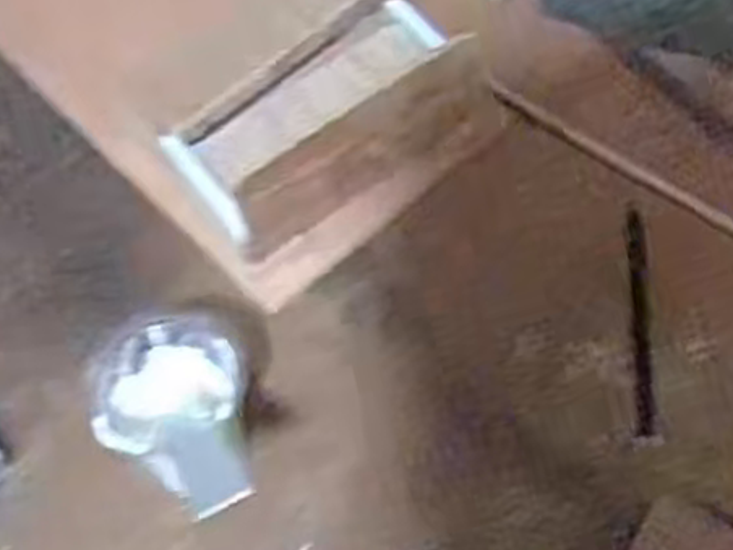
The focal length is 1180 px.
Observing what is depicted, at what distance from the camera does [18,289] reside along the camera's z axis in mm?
682

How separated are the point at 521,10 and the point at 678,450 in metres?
0.283

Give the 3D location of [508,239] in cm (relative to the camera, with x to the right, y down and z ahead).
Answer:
(7.9, -2.0, 65.3)

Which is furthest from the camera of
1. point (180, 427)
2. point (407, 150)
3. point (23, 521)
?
point (407, 150)

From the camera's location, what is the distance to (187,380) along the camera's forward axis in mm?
565

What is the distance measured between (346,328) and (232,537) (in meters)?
0.126

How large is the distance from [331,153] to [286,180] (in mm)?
30

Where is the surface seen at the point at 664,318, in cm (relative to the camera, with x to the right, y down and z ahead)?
(15.9, 2.3, 62.4)

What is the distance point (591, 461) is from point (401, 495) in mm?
99

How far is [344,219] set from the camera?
2.125ft

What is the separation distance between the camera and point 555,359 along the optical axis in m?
0.618

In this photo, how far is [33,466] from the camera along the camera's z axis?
0.605 meters

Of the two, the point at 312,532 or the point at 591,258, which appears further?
the point at 591,258

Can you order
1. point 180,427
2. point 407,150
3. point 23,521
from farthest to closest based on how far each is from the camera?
point 407,150, point 23,521, point 180,427

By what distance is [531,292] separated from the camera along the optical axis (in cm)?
63.7

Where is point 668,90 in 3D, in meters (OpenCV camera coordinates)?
(0.176, -0.107, 0.690)

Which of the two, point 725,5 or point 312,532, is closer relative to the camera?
point 312,532

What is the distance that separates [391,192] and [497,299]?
0.274 ft

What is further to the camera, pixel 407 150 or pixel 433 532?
pixel 407 150

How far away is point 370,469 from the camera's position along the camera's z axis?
59.6 cm

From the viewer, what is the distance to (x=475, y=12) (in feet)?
2.336

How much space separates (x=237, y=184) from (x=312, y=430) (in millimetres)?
132

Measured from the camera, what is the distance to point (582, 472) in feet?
1.939
